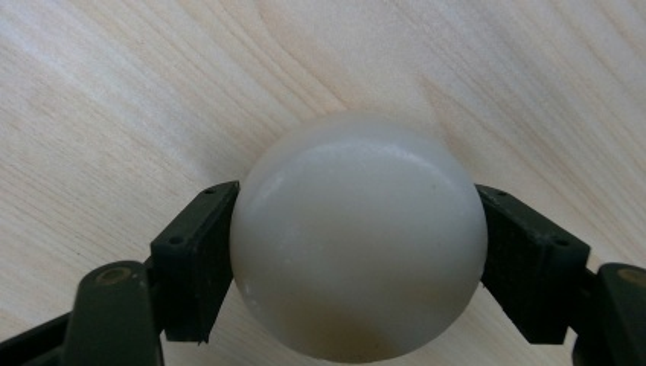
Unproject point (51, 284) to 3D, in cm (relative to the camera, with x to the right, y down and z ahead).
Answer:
(-9.4, 3.5, 11.4)

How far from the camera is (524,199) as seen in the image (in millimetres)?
116

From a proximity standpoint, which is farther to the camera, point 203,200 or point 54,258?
point 54,258

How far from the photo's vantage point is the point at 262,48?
0.318 ft

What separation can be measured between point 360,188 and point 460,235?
0.088 feet

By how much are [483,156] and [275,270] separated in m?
0.079

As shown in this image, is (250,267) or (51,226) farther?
(51,226)

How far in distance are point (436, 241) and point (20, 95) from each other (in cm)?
12.3

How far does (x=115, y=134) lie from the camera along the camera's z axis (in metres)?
0.101

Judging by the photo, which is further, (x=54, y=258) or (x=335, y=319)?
(x=54, y=258)

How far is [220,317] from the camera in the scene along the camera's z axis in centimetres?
12.2

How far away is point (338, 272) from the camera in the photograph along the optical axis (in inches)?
3.05

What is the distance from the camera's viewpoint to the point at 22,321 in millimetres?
117

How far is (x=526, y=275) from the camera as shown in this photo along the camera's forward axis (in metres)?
0.071

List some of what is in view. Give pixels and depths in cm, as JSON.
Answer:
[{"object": "smooth white ball", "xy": [358, 229], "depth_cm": 7.5}]

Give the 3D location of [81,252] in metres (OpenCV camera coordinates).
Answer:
(-0.081, 0.024, 0.111)

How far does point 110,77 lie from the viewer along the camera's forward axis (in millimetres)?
97

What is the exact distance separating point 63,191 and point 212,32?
0.228ft
